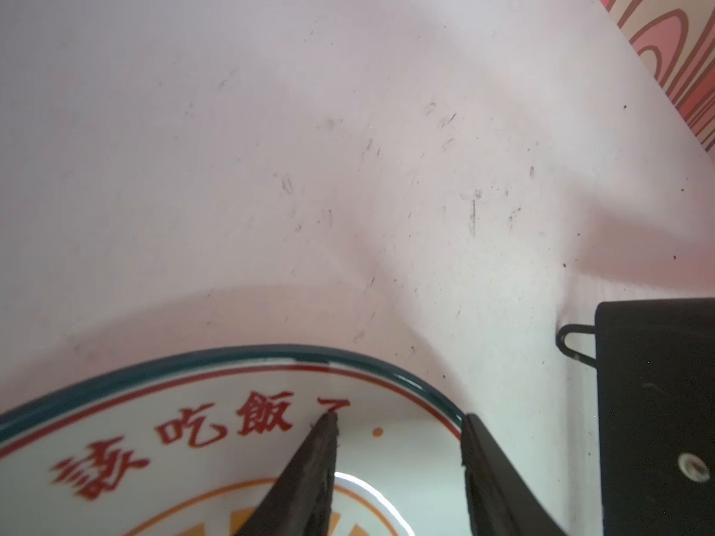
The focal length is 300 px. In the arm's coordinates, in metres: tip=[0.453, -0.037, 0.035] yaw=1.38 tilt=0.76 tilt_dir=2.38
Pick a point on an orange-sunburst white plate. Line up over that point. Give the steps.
Orange-sunburst white plate: pixel (156, 449)
Spot straight below the gripper: (373, 418)
Offset right in the picture ≈ -0.064 m
Offset up in the picture ≈ 0.001 m
Picture right, in the arm's axes = (cos(yaw), sin(yaw)) = (cos(1.38), sin(1.38)) = (0.190, 0.982)
Picture up, in the arm's axes = (-sin(yaw), cos(yaw)) = (-0.982, 0.190)
Move = offset right × picture right + offset up × picture up = -0.064 × (0.190, 0.982) + 0.001 × (-0.982, 0.190) = (-0.013, -0.063) m
New position = tip + move = (0.453, -0.037) + (-0.013, -0.063) = (0.440, -0.100) m
Length of the move = √((-0.013)² + (-0.063)²) = 0.064 m
Lined up before moving (within 0.02 m)? 0.064 ≥ 0.02, so no
